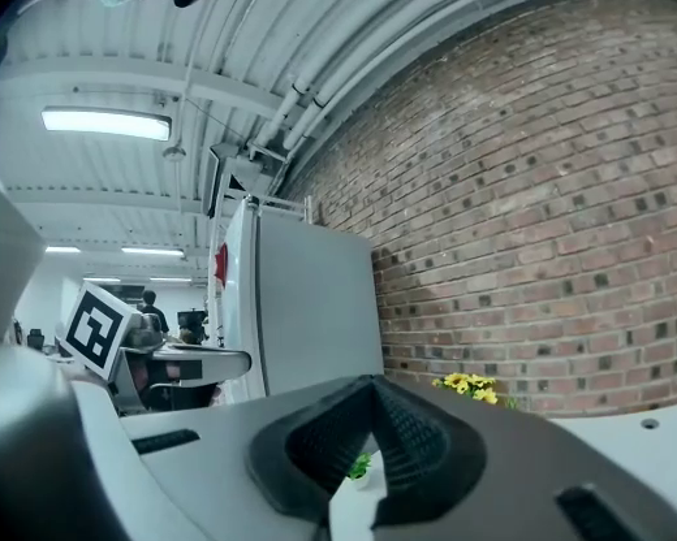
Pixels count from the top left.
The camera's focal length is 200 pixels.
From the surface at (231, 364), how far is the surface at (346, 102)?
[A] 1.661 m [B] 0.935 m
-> A
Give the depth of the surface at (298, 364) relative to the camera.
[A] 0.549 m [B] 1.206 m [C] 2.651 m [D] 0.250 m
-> A
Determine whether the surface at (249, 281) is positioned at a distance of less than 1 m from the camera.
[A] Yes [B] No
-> A
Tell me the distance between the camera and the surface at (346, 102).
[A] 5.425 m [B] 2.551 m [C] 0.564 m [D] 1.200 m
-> D
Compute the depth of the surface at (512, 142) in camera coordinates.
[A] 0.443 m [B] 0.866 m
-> A
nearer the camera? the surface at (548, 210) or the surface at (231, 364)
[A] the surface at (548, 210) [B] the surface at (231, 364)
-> B
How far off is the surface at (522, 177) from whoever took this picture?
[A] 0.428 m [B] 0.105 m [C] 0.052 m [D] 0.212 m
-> A
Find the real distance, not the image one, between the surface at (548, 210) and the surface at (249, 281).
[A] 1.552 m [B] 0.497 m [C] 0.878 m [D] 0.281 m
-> C
